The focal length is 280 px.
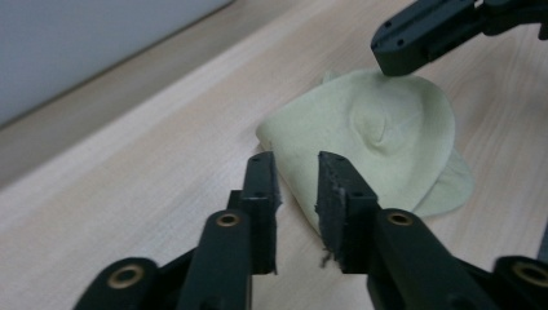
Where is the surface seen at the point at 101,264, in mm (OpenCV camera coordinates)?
(-69, 45, 112)

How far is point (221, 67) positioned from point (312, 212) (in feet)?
0.349

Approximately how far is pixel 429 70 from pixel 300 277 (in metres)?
0.171

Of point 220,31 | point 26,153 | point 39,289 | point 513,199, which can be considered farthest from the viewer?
point 220,31

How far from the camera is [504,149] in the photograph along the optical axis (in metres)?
0.172

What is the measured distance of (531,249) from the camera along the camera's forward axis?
0.459 ft

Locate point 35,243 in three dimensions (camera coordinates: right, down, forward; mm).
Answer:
(-97, 36, 113)

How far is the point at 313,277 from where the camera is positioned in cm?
12.0

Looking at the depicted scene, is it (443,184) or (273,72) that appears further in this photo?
(273,72)

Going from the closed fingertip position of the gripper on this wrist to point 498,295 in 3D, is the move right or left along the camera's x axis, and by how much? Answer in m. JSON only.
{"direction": "right", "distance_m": 0.026}

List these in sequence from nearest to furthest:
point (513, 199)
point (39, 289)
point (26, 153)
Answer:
point (39, 289)
point (26, 153)
point (513, 199)

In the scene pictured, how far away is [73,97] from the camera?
150 mm

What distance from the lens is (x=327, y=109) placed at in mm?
136

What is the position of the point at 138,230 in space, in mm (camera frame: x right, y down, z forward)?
(-58, 33, 121)

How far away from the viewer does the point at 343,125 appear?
0.448ft

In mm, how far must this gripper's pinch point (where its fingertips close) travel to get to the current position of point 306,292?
52

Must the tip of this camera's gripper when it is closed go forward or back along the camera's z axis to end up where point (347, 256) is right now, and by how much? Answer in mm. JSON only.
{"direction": "back", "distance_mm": 49}

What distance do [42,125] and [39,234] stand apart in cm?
5.7

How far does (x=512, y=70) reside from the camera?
0.702ft

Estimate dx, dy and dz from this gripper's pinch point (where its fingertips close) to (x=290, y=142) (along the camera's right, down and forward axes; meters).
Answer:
(-0.003, -0.012, 0.016)

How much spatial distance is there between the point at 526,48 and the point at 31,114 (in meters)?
0.355

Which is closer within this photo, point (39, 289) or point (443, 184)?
point (39, 289)

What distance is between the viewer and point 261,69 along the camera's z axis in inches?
7.03

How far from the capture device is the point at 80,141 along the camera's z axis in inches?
5.43

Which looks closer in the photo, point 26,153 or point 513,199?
point 26,153

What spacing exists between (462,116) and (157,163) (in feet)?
0.617

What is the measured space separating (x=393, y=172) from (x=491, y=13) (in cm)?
7.6
